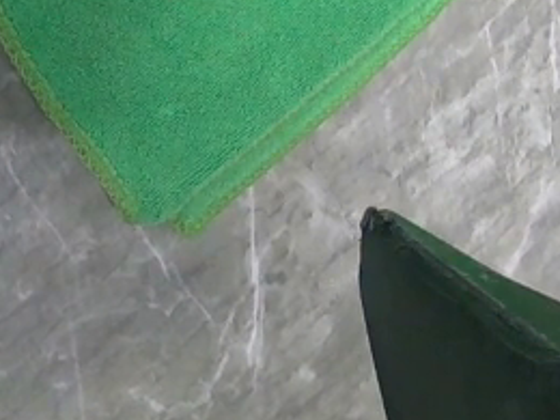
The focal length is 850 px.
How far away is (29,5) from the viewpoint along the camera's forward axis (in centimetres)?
22.4

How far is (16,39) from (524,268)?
0.226m

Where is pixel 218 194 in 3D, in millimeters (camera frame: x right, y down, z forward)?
(-20, -5, 276)

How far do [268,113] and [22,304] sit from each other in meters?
0.098

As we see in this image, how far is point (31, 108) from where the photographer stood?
0.789ft

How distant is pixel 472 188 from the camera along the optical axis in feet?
1.094

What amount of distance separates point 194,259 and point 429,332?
0.170 metres

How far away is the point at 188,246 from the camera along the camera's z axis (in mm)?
280

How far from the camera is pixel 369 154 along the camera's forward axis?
1.003 feet

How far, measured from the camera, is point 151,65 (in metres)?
0.248

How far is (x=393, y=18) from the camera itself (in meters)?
0.288

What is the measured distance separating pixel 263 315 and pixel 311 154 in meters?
0.059

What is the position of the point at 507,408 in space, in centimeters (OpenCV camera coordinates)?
(2.3, 2.1, 9.6)

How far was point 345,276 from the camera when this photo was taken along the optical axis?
0.315m

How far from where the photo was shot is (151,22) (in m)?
0.244

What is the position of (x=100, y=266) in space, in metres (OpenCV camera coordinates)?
(-0.057, 0.018, 0.265)
